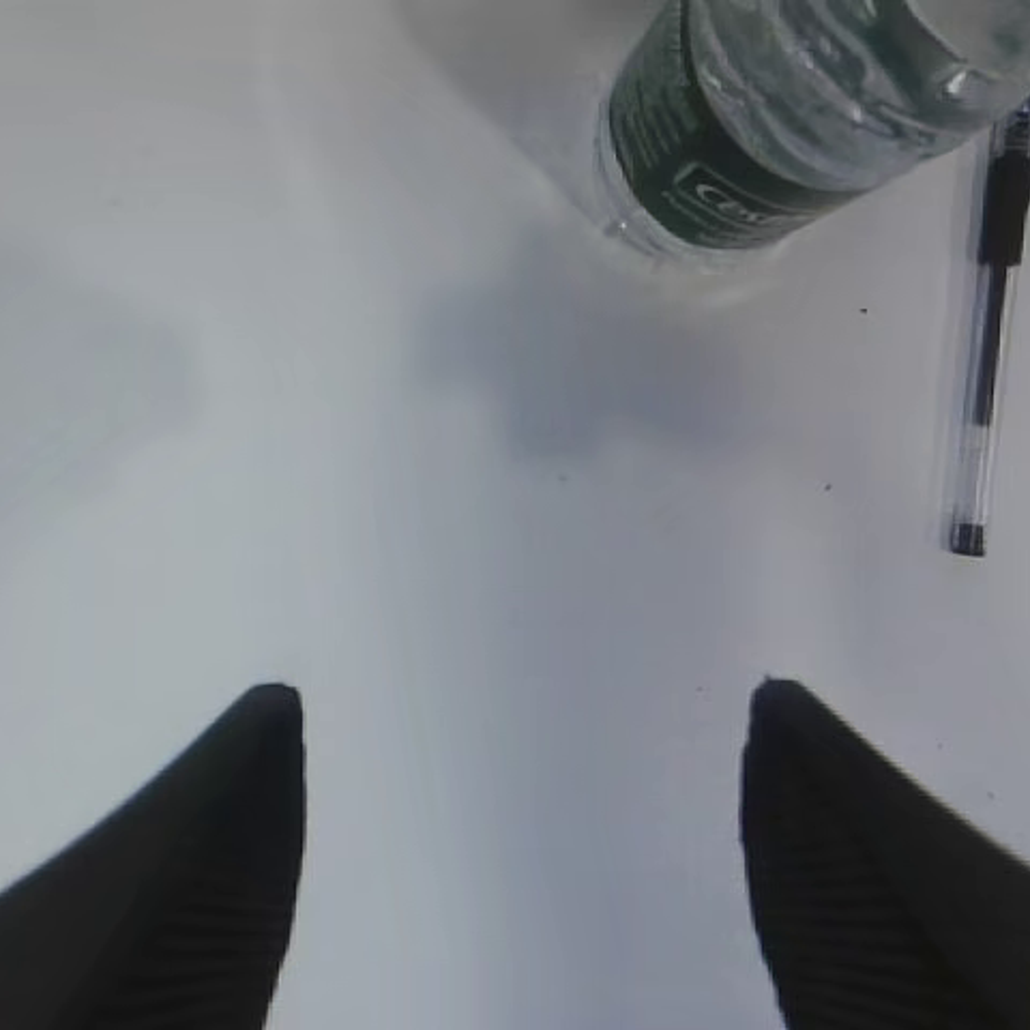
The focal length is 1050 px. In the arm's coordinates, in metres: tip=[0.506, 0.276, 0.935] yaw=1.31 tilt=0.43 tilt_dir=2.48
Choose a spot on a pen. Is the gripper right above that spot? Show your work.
Pen: pixel (1013, 162)
Going straight down, the gripper lands at: (412, 615)
Error right in the image ≈ 0.171 m
Error up in the image ≈ 0.128 m
Image right, in the arm's axes = (cos(yaw), sin(yaw)) = (cos(1.31), sin(1.31)) = (0.258, 0.966)
Image up, in the arm's axes = (-sin(yaw), cos(yaw)) = (-0.966, 0.258)
Move = error right · image right + error up · image up = 0.171 · (0.258, 0.966) + 0.128 · (-0.966, 0.258) = (-0.080, 0.198) m
Goal = tip + move = (0.506, 0.276) + (-0.080, 0.198) = (0.426, 0.474) m
Distance to move = √((-0.080)² + 0.198²) = 0.214 m
Lined up (within 0.02 m)? 0.214 ≥ 0.02, so no
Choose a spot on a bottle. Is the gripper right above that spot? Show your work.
Bottle: pixel (756, 112)
Going straight down, the gripper lands at: (412, 615)
Error right in the image ≈ 0.054 m
Error up in the image ≈ 0.100 m
Image right, in the arm's axes = (cos(yaw), sin(yaw)) = (cos(1.31), sin(1.31)) = (0.258, 0.966)
Image up, in the arm's axes = (-sin(yaw), cos(yaw)) = (-0.966, 0.258)
Move = error right · image right + error up · image up = 0.054 · (0.258, 0.966) + 0.100 · (-0.966, 0.258) = (-0.083, 0.078) m
Goal = tip + move = (0.506, 0.276) + (-0.083, 0.078) = (0.423, 0.354) m
Distance to move = √((-0.083)² + 0.078²) = 0.114 m
Lined up (within 0.02 m)? 0.114 ≥ 0.02, so no
